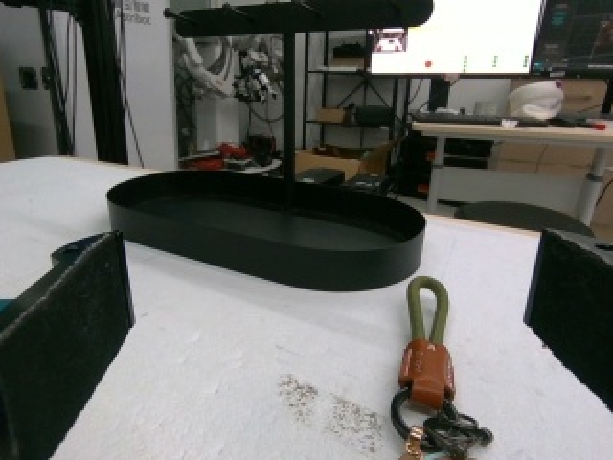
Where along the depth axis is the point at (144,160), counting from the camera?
2.52m
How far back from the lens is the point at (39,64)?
1.97m
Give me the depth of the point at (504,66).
1.62m
